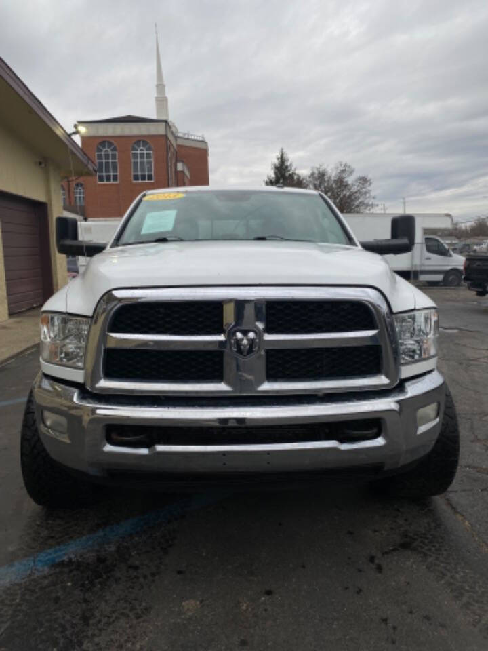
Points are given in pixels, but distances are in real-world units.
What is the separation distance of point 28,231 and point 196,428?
39.5 feet

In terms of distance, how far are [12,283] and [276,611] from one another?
1103cm

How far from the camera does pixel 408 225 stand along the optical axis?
3.72 m

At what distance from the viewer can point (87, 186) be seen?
139ft

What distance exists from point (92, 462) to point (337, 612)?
1165mm

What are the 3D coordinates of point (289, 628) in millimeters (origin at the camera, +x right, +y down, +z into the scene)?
(176, 1168, 1816)

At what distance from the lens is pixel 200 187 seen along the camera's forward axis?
385 cm

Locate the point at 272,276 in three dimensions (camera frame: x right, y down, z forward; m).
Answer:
(0.12, -0.21, 1.97)

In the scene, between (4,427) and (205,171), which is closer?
(4,427)

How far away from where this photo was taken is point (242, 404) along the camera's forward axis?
1.93 meters

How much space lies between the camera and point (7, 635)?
5.87 ft

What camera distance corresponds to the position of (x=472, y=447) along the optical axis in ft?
11.4

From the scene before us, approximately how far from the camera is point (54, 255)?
1337 centimetres

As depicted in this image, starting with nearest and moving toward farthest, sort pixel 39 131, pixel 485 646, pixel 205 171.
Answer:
pixel 485 646 < pixel 39 131 < pixel 205 171

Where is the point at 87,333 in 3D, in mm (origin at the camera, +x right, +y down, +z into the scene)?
(-660, 36, 1991)

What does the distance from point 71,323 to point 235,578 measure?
135 centimetres

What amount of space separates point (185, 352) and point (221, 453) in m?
0.43

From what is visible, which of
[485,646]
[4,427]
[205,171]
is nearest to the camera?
[485,646]

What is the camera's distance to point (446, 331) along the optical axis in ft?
29.7

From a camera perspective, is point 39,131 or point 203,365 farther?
point 39,131

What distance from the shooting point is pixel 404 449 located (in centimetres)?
199

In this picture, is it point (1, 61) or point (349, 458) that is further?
point (1, 61)

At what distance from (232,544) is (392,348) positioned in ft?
4.11
